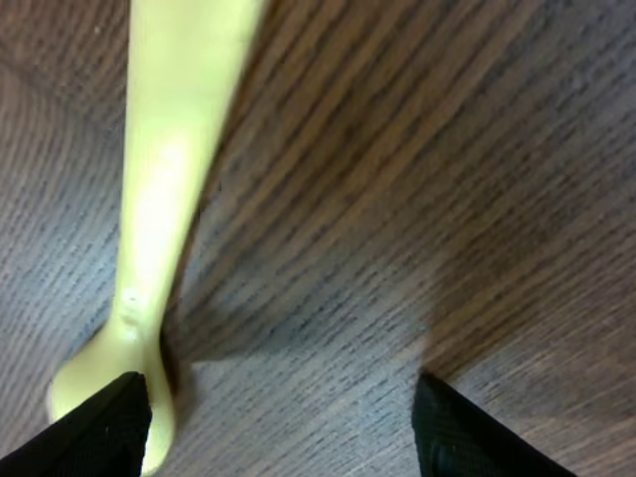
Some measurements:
**Question:** If I'm looking through this camera, how far away is the table located at <497, 199>? A rough figure will do.
**Answer:** About 8 centimetres

**Question:** If I'm looking through this camera, how far away is the spot at pixel <309, 163>? A rough figure will do.
**Answer:** About 8 centimetres

**Question:** If I'm looking through this camera, how far away is the yellow spoon located at <172, 174>? A rough figure will do.
**Answer:** About 8 centimetres

**Question:** If I'm looking through this camera, how far away is the spot at pixel <265, 84>? A rough figure will do.
**Answer:** About 7 centimetres

